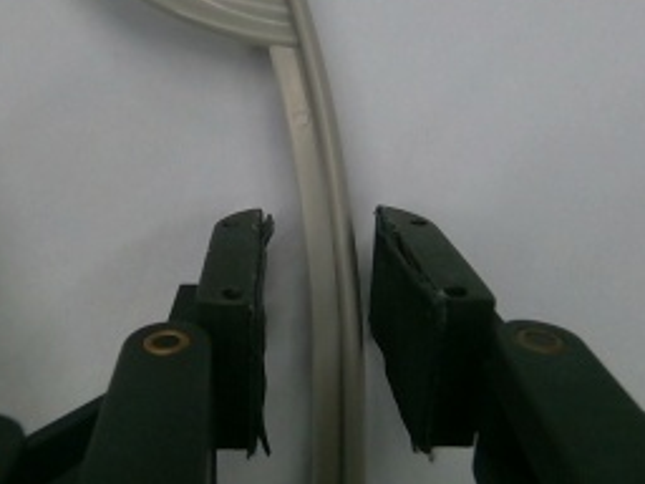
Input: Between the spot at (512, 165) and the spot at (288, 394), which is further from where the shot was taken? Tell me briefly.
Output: That's the spot at (512, 165).
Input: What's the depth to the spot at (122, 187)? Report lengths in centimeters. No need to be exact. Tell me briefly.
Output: The spot at (122, 187) sits about 12 cm away.
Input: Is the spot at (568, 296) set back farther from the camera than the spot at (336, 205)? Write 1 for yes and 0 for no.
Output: 1
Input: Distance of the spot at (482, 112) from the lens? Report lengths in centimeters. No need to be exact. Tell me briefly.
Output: The depth is 13 cm.
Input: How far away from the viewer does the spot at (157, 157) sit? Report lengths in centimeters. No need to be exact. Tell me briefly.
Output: 11 cm or so.
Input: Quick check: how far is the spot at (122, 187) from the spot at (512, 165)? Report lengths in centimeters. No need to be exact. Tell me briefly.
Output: Roughly 9 cm.
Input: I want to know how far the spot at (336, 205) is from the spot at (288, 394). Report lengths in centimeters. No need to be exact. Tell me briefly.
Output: approx 4 cm
